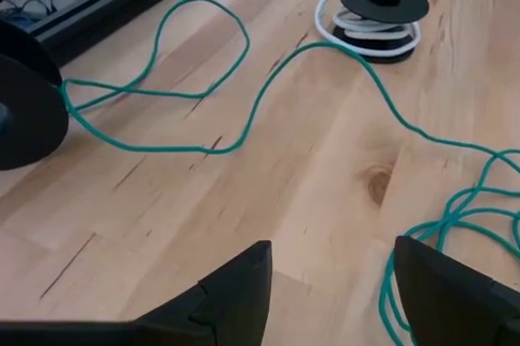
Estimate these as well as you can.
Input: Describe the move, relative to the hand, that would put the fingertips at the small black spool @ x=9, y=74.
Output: 0.135 metres left; 0.054 metres up; 0.057 metres forward
